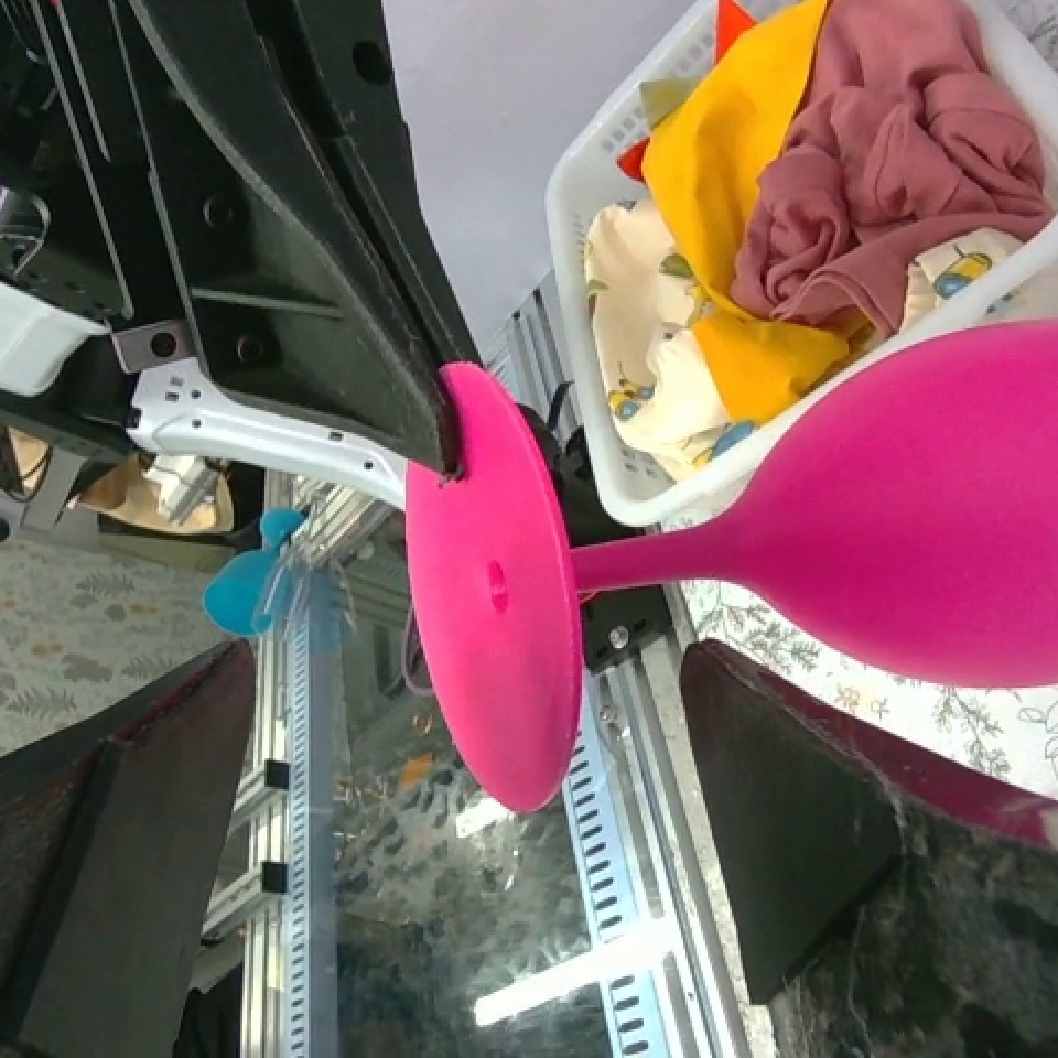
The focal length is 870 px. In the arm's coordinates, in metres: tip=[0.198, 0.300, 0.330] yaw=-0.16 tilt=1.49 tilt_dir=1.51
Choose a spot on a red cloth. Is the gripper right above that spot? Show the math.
Red cloth: pixel (913, 153)
Where the gripper would land: (474, 648)
Error right in the picture ≈ 0.052 m
Error up in the picture ≈ 0.277 m
Picture right, in the arm's axes = (cos(yaw), sin(yaw)) = (cos(-0.16), sin(-0.16)) = (0.987, -0.159)
Picture up, in the arm's axes = (-sin(yaw), cos(yaw)) = (0.159, 0.987)
Move = error right × picture right + error up × picture up = 0.052 × (0.987, -0.159) + 0.277 × (0.159, 0.987) = (0.095, 0.265) m
New position = tip + move = (0.198, 0.300) + (0.095, 0.265) = (0.293, 0.565) m
Distance to move = √(0.095² + 0.265²) = 0.282 m
Lined up (within 0.02 m)? 0.282 ≥ 0.02, so no
